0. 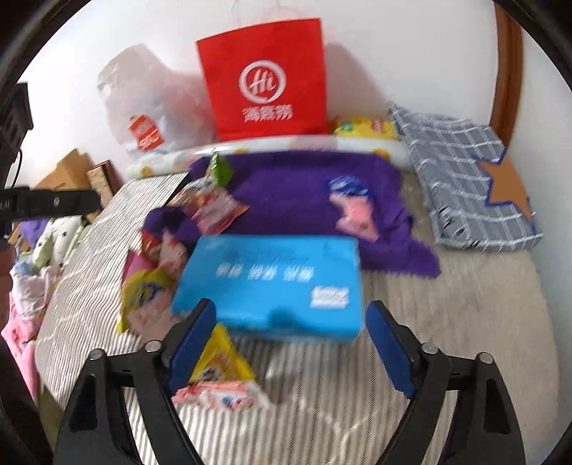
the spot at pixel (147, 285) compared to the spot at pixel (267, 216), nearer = The spot at pixel (147, 285).
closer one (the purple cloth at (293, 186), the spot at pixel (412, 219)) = The spot at pixel (412, 219).
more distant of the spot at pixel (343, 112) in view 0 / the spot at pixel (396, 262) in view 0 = The spot at pixel (343, 112) in view 0.
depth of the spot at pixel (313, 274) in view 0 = 0.17 m.
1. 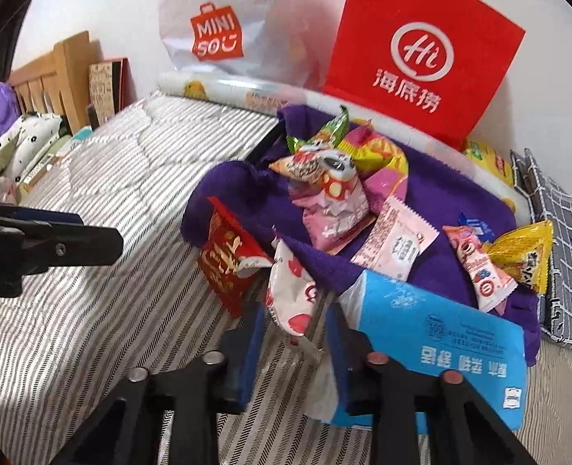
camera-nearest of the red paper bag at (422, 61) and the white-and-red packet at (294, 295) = The white-and-red packet.
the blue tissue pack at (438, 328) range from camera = 0.11 m.
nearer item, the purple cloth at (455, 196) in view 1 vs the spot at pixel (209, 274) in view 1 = The spot at pixel (209, 274) in view 1.
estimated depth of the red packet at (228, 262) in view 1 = 0.14 m.
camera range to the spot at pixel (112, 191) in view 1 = 0.22 m.
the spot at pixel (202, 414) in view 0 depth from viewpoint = 0.14 m.
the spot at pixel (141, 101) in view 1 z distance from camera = 0.34 m.
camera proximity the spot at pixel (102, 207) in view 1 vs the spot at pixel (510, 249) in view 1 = The spot at pixel (510, 249) in view 1.
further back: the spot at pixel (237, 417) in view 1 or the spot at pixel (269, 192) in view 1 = The spot at pixel (269, 192) in view 1.
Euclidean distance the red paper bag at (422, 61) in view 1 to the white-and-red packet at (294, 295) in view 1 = 0.33 m.
